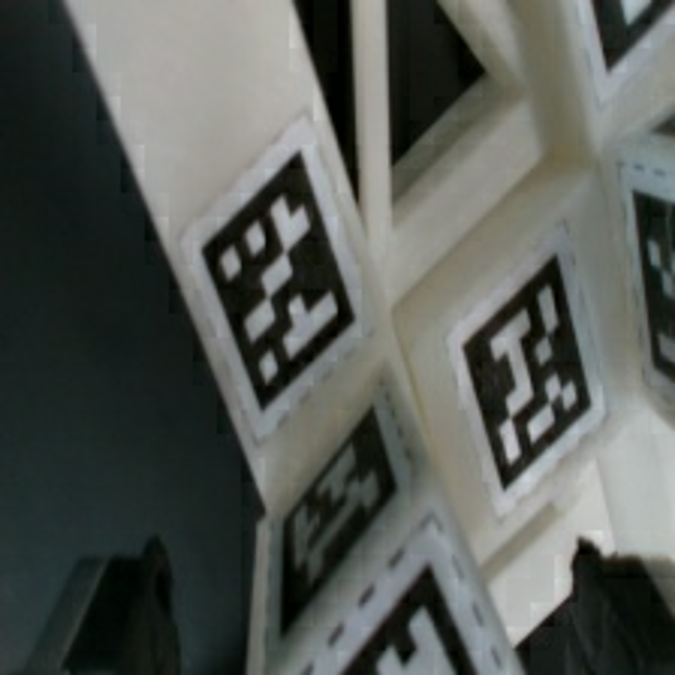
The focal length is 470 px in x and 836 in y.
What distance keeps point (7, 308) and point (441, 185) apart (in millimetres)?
164

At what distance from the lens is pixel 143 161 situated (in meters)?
0.08

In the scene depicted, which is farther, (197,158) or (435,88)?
(435,88)

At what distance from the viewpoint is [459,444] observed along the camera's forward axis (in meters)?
0.10

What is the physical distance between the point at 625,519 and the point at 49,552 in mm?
203

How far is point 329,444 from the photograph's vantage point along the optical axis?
0.09 m

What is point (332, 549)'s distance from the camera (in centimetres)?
7.1

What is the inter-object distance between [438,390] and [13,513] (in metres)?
0.18

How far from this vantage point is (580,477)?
18.3 cm

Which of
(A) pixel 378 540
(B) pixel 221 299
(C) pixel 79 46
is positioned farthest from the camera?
(C) pixel 79 46

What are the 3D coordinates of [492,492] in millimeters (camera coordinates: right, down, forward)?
(31, 18, 97)

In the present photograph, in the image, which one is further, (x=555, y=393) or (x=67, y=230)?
(x=67, y=230)

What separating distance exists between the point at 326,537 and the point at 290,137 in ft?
0.13

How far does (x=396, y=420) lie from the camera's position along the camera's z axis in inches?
3.07

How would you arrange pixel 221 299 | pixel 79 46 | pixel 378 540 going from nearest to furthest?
pixel 378 540 < pixel 221 299 < pixel 79 46

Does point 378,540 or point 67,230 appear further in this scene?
point 67,230

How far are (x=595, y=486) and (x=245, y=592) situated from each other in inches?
5.62

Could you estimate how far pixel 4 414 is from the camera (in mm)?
180

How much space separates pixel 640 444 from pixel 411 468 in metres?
0.07

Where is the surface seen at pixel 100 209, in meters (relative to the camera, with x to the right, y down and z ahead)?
(-0.086, -0.025, 0.171)

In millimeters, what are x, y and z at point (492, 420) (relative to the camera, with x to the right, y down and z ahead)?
(30, 10, 95)

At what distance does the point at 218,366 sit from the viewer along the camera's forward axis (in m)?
0.09

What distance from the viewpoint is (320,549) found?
0.07 metres
